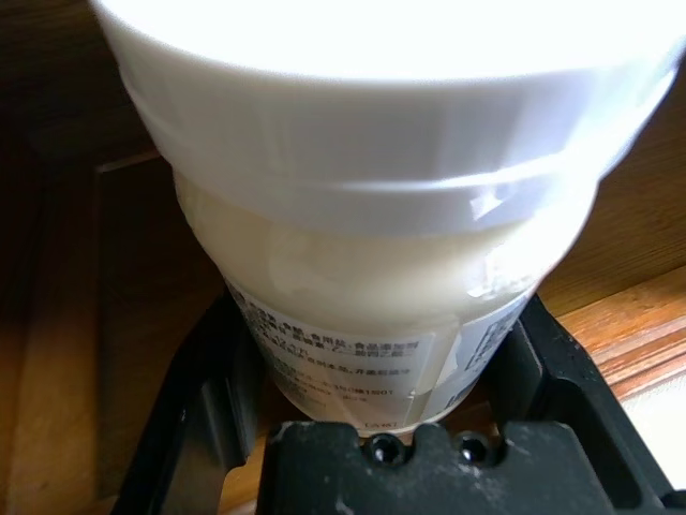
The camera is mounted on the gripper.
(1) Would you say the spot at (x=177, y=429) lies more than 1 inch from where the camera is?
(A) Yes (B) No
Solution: (A) Yes
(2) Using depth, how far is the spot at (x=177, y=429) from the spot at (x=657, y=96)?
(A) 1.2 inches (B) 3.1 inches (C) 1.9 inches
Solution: (B) 3.1 inches
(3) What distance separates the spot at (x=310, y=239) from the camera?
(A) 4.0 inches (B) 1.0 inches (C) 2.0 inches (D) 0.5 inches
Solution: (C) 2.0 inches
